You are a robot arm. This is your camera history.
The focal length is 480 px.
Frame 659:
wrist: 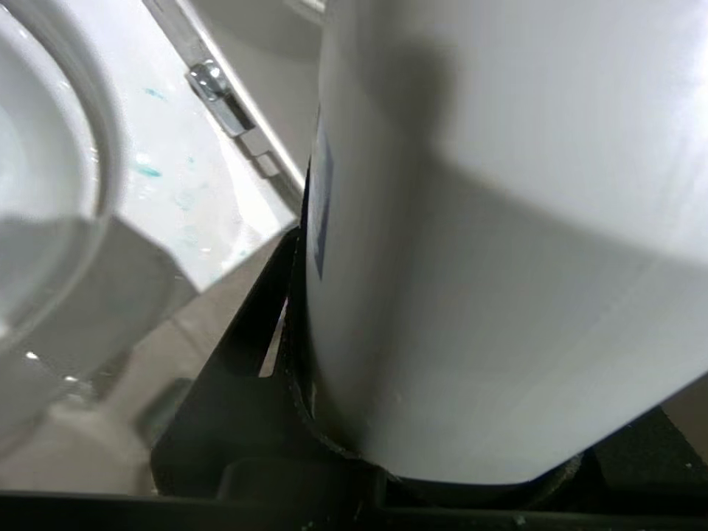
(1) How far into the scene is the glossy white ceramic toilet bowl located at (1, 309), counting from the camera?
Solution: 14.8 inches
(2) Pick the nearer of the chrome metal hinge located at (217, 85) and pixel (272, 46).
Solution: Pixel (272, 46)
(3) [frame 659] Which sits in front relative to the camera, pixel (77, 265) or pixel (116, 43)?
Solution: Pixel (116, 43)
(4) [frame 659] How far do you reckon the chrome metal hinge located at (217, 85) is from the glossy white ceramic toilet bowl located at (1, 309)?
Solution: 9.5 inches
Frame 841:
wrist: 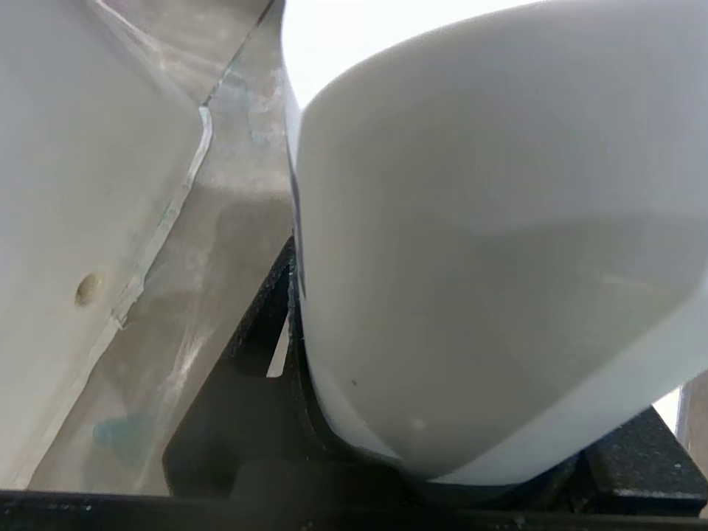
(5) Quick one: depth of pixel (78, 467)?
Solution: 8.9 inches
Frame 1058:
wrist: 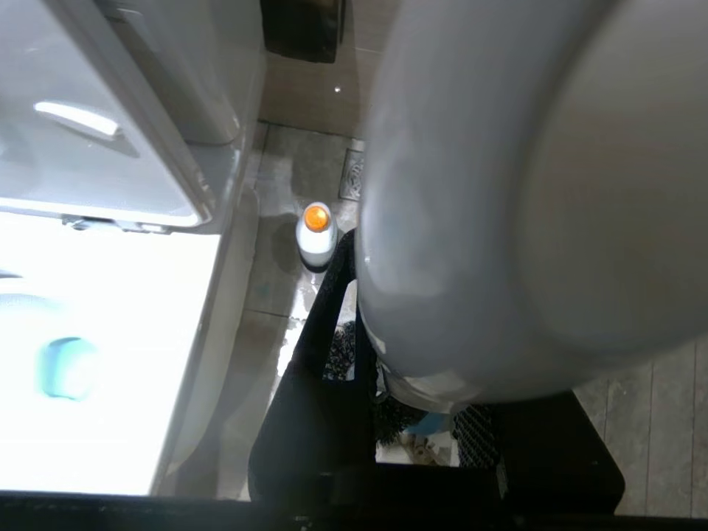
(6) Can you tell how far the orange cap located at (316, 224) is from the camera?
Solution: 24.4 inches
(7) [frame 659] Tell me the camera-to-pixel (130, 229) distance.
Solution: 14.6 inches
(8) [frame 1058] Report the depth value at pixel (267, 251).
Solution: 34.9 inches
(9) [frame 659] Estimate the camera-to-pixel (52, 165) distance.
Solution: 16.0 inches
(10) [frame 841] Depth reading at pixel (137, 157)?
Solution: 8.6 inches
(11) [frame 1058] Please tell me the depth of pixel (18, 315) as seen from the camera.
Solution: 22.1 inches
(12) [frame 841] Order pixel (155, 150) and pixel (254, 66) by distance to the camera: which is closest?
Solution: Pixel (155, 150)
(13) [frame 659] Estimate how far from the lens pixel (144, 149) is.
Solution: 13.6 inches
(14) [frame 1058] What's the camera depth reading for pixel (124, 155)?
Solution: 12.4 inches
